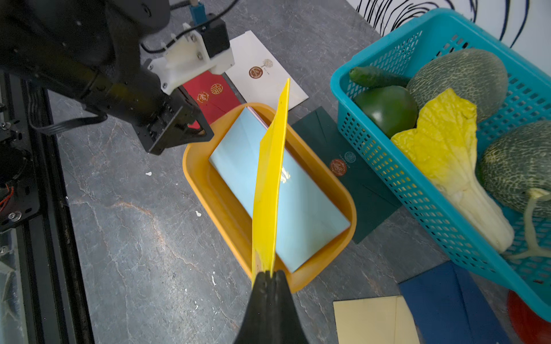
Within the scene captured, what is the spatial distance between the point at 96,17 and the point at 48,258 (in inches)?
14.31

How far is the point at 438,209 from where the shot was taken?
0.727ft

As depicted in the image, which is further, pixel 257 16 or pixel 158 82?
pixel 257 16

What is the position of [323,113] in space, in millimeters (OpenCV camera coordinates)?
(104, -105, 378)

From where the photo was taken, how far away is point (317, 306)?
278 mm

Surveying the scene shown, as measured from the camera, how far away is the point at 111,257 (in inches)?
11.87

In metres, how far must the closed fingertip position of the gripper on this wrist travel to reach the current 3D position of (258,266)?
0.020

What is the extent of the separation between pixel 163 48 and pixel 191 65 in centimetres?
2.9

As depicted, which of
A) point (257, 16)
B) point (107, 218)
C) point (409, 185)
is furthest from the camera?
point (257, 16)

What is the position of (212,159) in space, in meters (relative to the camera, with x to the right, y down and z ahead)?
(-0.092, -0.017, 0.308)

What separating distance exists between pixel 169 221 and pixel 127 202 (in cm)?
8.2

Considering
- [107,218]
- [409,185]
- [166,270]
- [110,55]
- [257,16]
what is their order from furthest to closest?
[257,16]
[107,218]
[166,270]
[409,185]
[110,55]

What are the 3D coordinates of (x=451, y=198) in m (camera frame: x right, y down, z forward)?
(0.236, 0.033, 0.251)

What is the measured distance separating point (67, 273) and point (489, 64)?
666 millimetres

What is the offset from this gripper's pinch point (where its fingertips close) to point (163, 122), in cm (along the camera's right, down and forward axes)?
(-11.3, -9.8, 10.8)

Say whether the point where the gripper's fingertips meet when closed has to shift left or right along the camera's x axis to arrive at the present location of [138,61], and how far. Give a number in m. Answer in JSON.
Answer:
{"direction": "left", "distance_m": 0.108}

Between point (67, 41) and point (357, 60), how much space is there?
12.48 inches

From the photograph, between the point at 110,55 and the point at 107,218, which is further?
the point at 107,218

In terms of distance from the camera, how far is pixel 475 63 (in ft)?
0.847

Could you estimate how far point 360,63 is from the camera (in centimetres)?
28.6

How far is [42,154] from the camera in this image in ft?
1.163

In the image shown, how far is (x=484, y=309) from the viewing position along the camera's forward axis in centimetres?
27.2

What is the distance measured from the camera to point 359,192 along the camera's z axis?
328mm

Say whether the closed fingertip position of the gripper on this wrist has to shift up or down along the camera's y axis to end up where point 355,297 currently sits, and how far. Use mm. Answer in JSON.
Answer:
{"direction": "down", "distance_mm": 121}

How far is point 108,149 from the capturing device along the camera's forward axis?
360 mm

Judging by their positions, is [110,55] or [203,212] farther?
[203,212]

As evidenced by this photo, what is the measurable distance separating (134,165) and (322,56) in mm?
434
